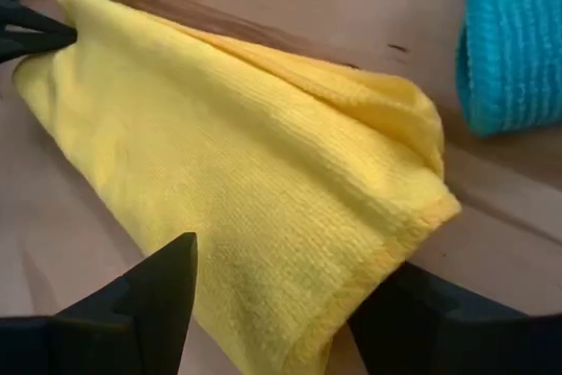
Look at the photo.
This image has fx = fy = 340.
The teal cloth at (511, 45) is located 7.9 cm from the end effector's fingertips.
